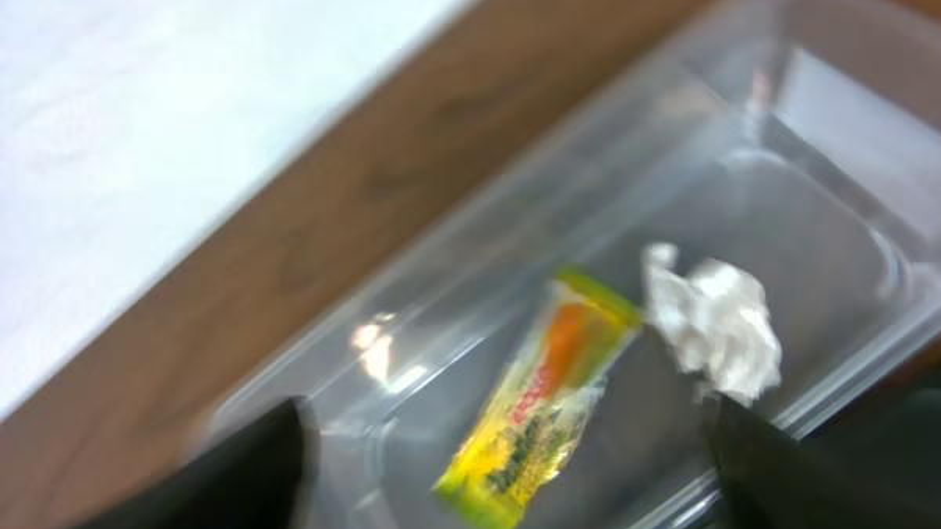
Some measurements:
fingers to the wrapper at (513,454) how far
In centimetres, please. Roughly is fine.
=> 16 cm
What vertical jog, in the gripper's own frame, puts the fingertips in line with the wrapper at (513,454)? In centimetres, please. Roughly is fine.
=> 12 cm down
